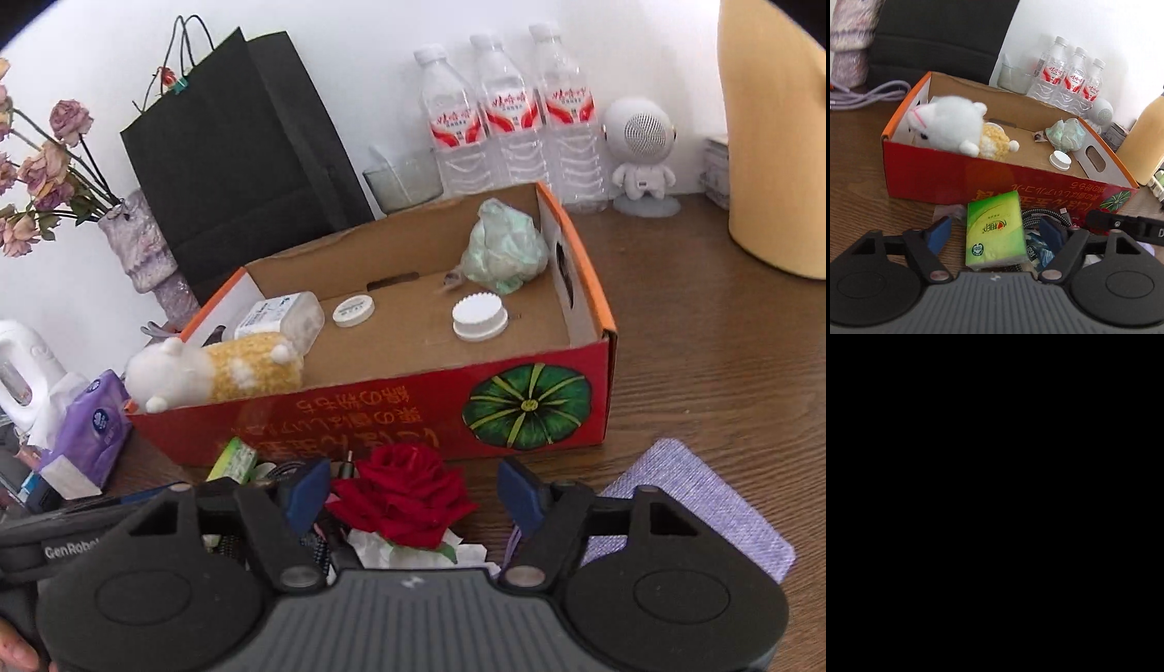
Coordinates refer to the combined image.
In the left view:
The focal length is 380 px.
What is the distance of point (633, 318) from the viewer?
23.1 cm

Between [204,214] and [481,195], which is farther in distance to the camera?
[204,214]

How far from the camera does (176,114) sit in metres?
0.306

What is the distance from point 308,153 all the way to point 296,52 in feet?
0.500

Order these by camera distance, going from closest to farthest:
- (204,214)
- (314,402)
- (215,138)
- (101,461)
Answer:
(314,402)
(101,461)
(215,138)
(204,214)

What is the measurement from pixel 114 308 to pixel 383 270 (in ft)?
2.376

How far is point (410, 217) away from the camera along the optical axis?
0.328 m

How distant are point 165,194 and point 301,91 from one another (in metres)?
0.214

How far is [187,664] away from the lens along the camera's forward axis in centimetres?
3.2

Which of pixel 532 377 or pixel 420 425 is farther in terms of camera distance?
pixel 420 425

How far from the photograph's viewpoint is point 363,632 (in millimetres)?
44

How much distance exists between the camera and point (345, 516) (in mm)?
142

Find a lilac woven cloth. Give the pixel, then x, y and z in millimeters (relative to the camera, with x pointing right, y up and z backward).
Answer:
(708, 507), at (126, -58, -122)

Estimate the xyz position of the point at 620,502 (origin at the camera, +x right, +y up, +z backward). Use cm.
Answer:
(5.0, -3.1, -8.0)

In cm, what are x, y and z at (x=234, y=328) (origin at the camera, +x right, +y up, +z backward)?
(-18.6, 4.5, -36.5)

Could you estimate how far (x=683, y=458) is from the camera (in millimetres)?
142

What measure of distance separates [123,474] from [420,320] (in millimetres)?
341

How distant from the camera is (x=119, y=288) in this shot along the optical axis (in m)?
0.632
